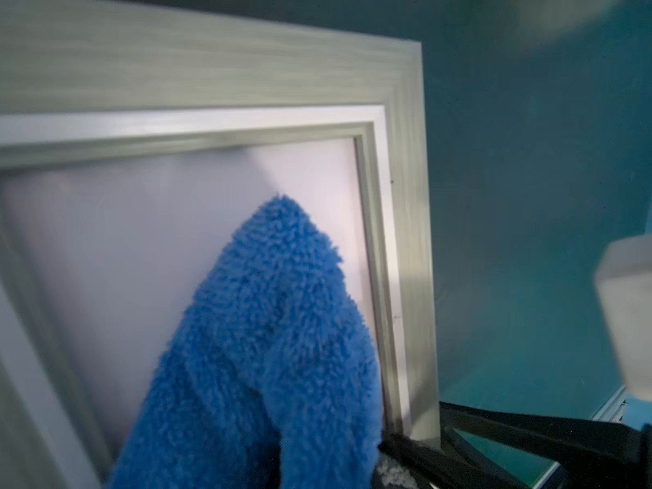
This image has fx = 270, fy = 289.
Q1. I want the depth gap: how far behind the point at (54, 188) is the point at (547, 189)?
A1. 14 cm

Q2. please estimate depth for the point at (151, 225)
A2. 8 cm

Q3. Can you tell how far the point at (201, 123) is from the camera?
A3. 7 cm

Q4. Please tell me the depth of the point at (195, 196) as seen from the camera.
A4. 8 cm

